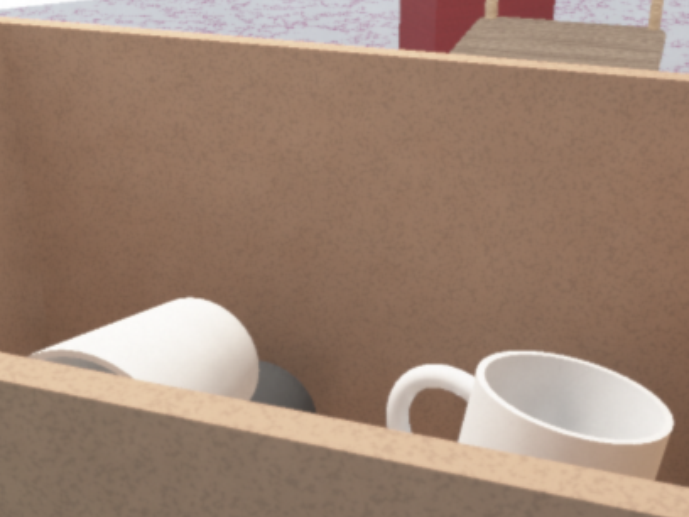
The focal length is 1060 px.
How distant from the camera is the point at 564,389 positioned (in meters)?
0.472

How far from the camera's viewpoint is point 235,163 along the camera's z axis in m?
0.539

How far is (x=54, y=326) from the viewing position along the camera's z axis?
2.063 ft

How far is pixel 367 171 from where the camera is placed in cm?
51.6

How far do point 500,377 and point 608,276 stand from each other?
0.261ft

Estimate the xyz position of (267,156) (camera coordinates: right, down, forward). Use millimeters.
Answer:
(-39, -51, 531)

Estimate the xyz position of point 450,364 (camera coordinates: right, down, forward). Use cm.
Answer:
(5.5, 5.5, 54.8)

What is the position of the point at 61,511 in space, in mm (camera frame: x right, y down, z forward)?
(-70, 62, 258)

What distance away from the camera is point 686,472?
20.83 inches

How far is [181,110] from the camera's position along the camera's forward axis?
53.6 centimetres

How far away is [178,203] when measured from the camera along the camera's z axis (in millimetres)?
561

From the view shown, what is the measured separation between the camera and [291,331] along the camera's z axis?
1.879ft

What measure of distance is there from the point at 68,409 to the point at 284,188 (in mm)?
304

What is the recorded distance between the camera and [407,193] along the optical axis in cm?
51.4
